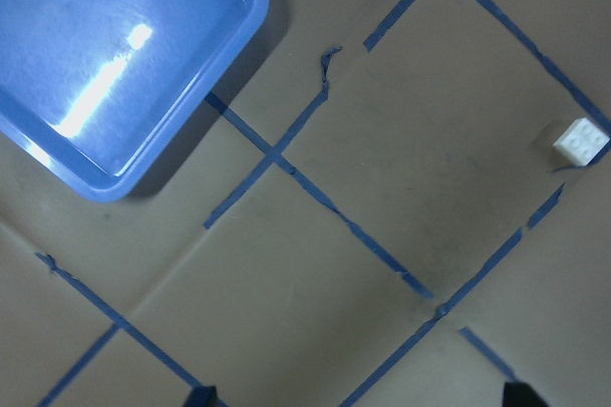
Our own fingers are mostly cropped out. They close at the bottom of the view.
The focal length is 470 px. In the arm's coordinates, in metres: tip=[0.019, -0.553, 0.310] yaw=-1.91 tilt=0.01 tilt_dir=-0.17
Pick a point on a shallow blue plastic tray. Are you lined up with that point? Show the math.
Shallow blue plastic tray: pixel (107, 67)
Going straight down, the gripper lands at: (336, 253)
Error right in the picture: about -0.218 m
Error up in the picture: about 0.187 m
Picture right, in the arm's axes = (cos(yaw), sin(yaw)) = (cos(-1.91), sin(-1.91)) = (-0.333, -0.943)
Picture up, in the arm's axes = (-sin(yaw), cos(yaw)) = (0.943, -0.333)
Move = error right * picture right + error up * picture up = -0.218 * (-0.333, -0.943) + 0.187 * (0.943, -0.333) = (0.249, 0.143) m
Target = tip + move = (0.019, -0.553) + (0.249, 0.143) = (0.268, -0.410) m
Distance to move = sqrt(0.249^2 + 0.143^2) = 0.287 m
Lined up (within 0.02 m)? 0.287 >= 0.02, so no
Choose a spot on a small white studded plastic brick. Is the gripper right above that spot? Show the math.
Small white studded plastic brick: pixel (583, 139)
Going straight down, the gripper lands at: (336, 253)
Error right in the picture: about 0.229 m
Error up in the picture: about 0.105 m
Picture right, in the arm's axes = (cos(yaw), sin(yaw)) = (cos(-1.91), sin(-1.91)) = (-0.333, -0.943)
Picture up, in the arm's axes = (-sin(yaw), cos(yaw)) = (0.943, -0.333)
Move = error right * picture right + error up * picture up = 0.229 * (-0.333, -0.943) + 0.105 * (0.943, -0.333) = (0.023, -0.251) m
Target = tip + move = (0.019, -0.553) + (0.023, -0.251) = (0.042, -0.804) m
Distance to move = sqrt(0.023^2 + (-0.251)^2) = 0.252 m
Lined up (within 0.02 m)? 0.252 >= 0.02, so no
